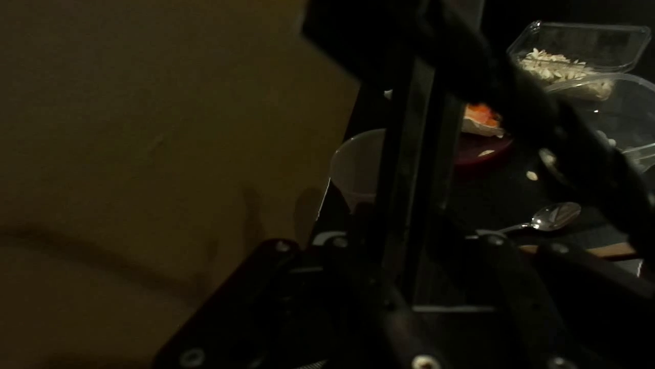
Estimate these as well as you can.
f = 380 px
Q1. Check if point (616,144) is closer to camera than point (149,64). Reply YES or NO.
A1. NO

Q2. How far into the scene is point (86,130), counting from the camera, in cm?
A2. About 23.6cm

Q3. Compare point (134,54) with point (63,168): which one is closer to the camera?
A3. Point (63,168)

